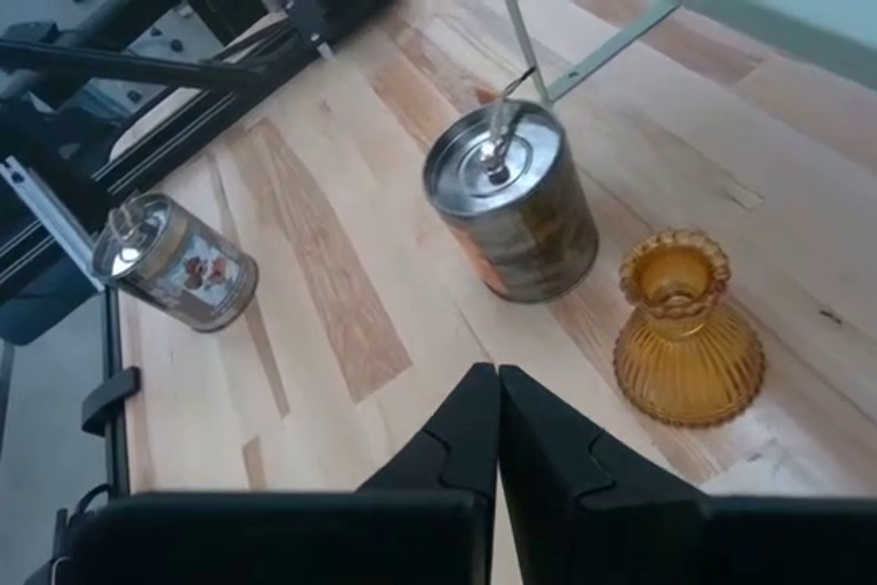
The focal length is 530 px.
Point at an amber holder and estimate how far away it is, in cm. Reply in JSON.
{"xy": [686, 332], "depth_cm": 20.9}
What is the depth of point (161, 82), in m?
0.53
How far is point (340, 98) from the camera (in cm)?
52.0
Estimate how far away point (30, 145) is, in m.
0.53
